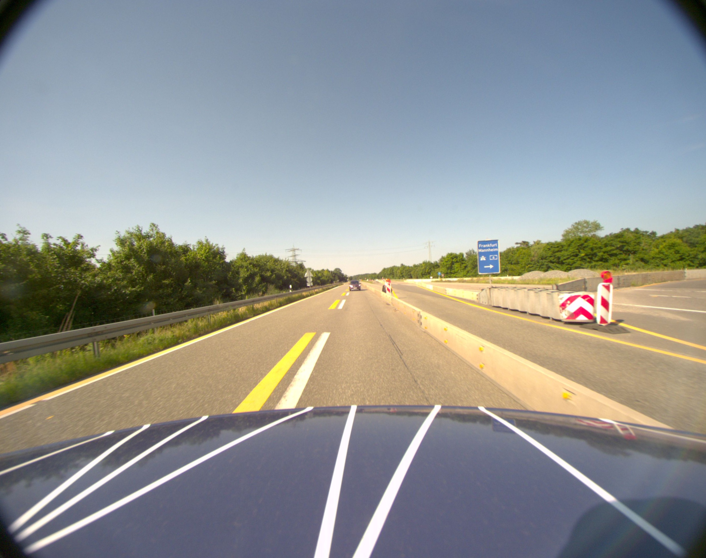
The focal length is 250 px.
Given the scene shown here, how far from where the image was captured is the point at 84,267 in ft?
35.9

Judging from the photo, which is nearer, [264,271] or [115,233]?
[115,233]

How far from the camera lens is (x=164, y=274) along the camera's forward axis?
1317cm

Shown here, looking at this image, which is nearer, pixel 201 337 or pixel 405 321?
pixel 201 337

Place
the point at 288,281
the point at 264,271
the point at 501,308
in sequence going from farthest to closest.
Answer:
the point at 288,281, the point at 264,271, the point at 501,308

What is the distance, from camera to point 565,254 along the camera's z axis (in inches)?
2000

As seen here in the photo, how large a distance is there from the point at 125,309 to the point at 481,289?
80.8ft

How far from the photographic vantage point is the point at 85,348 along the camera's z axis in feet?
16.1

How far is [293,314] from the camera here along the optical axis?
12.5 meters

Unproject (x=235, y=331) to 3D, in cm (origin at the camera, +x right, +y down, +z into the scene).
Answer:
(-419, 174, 873)

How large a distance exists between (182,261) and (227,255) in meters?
6.32

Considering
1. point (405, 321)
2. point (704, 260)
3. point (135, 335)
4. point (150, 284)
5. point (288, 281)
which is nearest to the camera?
point (135, 335)

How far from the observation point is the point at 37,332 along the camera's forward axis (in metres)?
7.23

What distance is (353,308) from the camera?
14.3 metres

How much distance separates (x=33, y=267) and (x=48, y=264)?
4.65 feet

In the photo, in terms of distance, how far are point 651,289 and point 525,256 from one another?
167 feet

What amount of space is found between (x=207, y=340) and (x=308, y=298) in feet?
50.9

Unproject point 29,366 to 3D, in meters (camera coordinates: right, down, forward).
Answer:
(-5.30, 1.38, 4.05)

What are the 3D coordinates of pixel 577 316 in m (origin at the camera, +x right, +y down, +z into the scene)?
(6.10, 0.94, 6.77)

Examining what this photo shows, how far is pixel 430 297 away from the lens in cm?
1934

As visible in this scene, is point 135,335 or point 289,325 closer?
point 135,335

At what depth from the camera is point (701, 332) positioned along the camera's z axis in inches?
232

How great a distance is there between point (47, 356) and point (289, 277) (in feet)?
97.9
